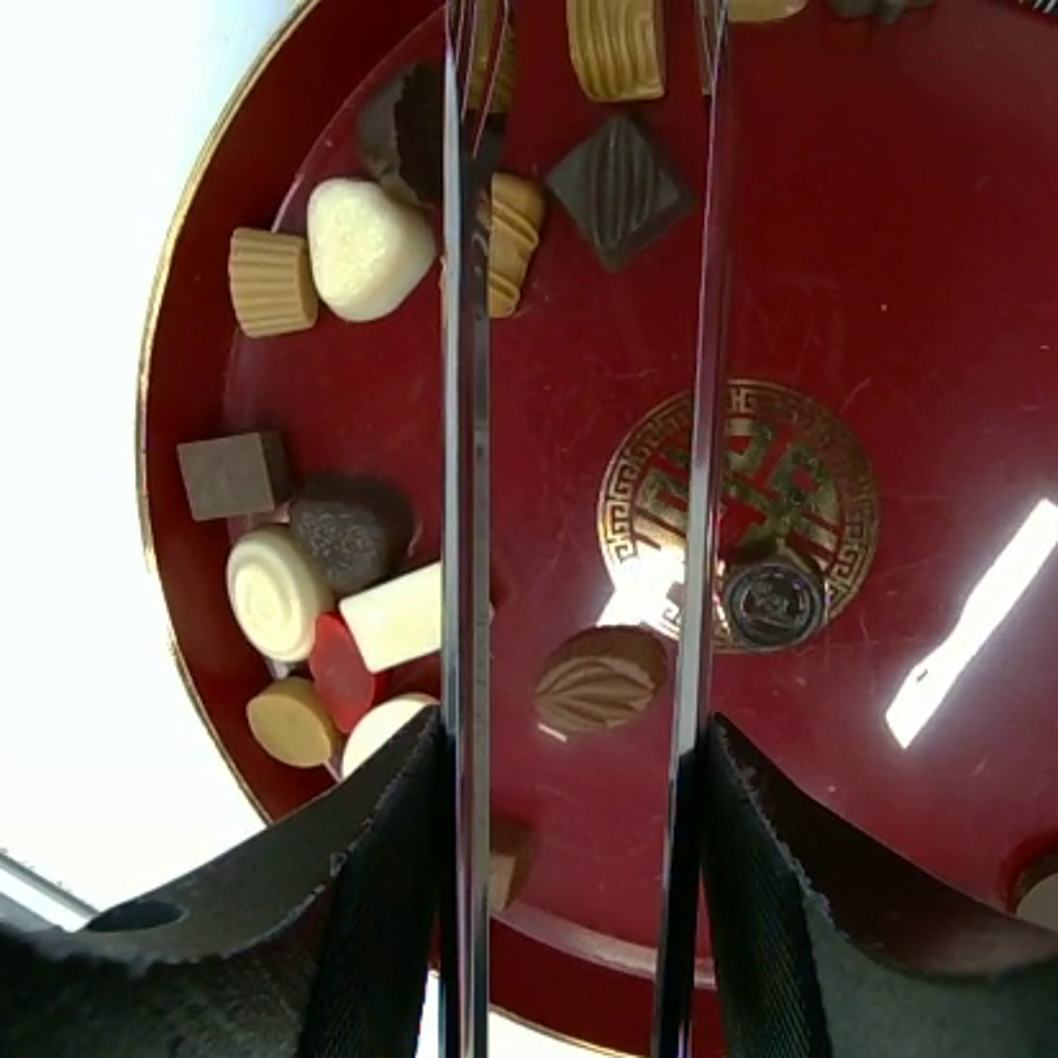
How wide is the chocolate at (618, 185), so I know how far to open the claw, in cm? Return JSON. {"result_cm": 2.4}
